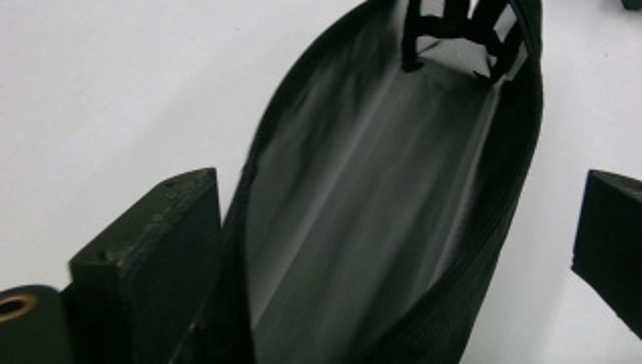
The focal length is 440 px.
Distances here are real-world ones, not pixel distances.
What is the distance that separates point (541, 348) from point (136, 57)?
256 millimetres

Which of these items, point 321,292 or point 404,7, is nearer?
point 321,292

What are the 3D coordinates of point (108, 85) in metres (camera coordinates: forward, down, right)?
(0.252, -0.054, -0.117)

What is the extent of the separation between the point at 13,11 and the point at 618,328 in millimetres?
375

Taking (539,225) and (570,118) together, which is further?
(570,118)

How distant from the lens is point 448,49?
0.236 meters

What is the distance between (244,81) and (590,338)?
20.9 cm

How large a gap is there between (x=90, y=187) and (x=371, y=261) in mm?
139

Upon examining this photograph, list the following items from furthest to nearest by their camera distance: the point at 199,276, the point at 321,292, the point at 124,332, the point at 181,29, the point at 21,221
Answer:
the point at 181,29 → the point at 21,221 → the point at 321,292 → the point at 199,276 → the point at 124,332

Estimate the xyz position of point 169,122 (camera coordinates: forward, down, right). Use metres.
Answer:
(0.237, -0.032, -0.079)

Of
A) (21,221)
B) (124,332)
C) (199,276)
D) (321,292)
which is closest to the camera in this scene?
(124,332)

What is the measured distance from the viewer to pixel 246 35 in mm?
267

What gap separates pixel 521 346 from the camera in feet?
0.563

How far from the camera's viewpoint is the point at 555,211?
198mm

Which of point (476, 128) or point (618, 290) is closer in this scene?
point (618, 290)

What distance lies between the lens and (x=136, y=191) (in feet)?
0.715

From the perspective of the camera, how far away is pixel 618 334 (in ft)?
0.560

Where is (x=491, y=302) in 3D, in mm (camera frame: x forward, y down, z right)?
(181, 51, 72)

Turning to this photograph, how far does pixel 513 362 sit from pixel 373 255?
0.070m

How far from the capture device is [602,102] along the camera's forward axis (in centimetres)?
22.9

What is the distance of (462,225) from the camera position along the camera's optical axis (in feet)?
0.645

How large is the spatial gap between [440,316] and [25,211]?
198mm

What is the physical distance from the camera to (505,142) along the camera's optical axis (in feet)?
0.680
